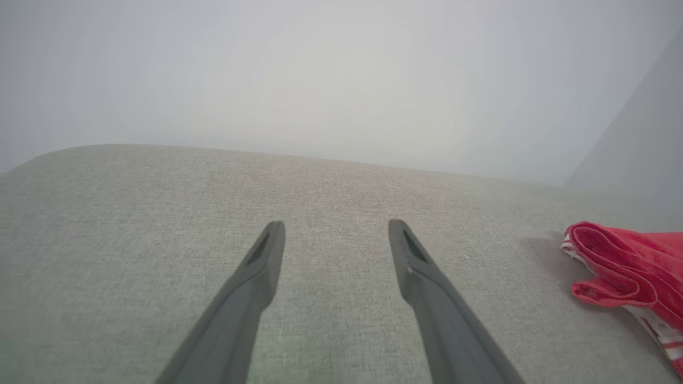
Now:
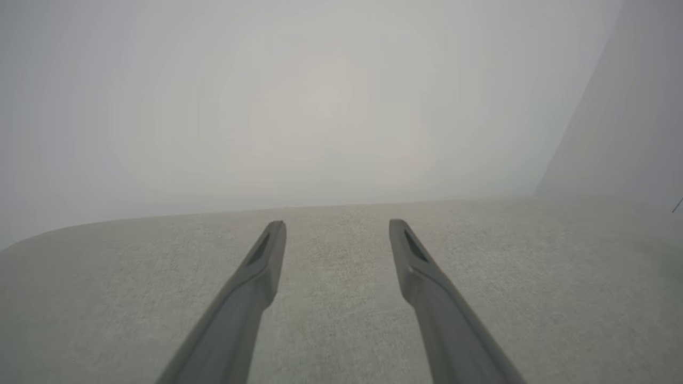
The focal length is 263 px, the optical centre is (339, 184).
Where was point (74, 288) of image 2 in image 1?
[113, 195]
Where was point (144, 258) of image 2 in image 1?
[182, 179]
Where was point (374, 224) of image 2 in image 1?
[407, 182]
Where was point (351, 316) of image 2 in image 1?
[384, 258]
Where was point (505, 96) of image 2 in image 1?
[554, 79]
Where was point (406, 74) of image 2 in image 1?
[458, 38]
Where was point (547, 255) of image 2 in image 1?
hidden
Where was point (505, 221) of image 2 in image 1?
[538, 201]
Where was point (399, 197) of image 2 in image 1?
[424, 168]
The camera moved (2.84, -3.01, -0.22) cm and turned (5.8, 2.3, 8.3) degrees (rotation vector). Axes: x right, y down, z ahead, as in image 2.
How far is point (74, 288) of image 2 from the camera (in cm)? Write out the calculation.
In image 1: (113, 195)
Lens distortion: too large to triangulate
Depth by eye ≈ 22.5 cm
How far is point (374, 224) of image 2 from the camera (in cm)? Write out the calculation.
In image 1: (407, 182)
Lens distortion: small
Without the rotation = (407, 182) rotated by (-5.8, -2.3, -8.3) degrees = (397, 200)
Shift in y = 200 − 224 = -24 px
Pixels from centre = 200 − 184 = 16 px
Depth = (focal length × move down − pixels from centre × move ahead) / shift = (263 × (-3.01) − 16 × (-0.22)) / (-24) = (-791.63 − (-3.52)) / (-24) = -788.11 / (-24) = 32.8 cm
